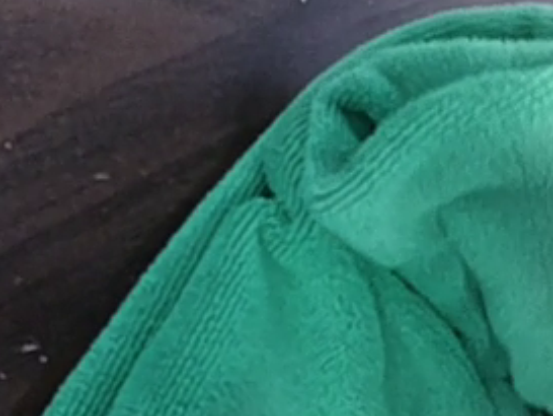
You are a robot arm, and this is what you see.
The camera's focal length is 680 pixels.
Range to the green towel at pixel x=393, y=372? Around 0.148m.
Range to the surface at x=197, y=228? Around 0.140m.
Range to the surface at x=302, y=339? Around 0.134m.
Range to the surface at x=177, y=100? Around 0.146m.
Range to the surface at x=27, y=345? Around 0.118m.
Range to the surface at x=219, y=224? Around 0.141m.
Depth reading at the surface at x=487, y=132? Around 0.117m.
Compute the depth of the surface at x=205, y=311 in camera coordinates. Around 0.126m.
